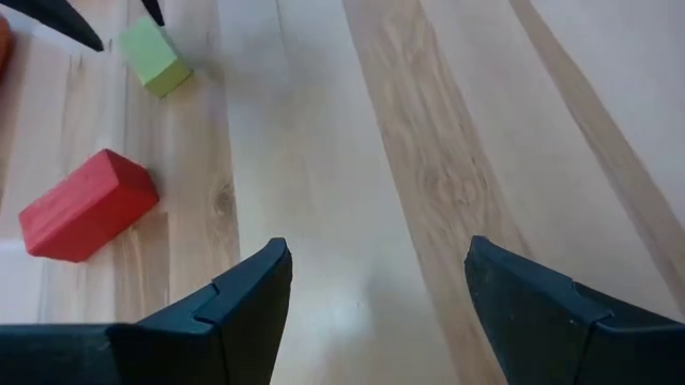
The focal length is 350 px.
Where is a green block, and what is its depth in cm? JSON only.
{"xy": [157, 65], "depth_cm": 22.9}
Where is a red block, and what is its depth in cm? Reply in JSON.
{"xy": [99, 201], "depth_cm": 18.3}
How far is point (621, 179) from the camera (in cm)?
15.3
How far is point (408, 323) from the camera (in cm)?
15.4
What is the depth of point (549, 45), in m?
0.18
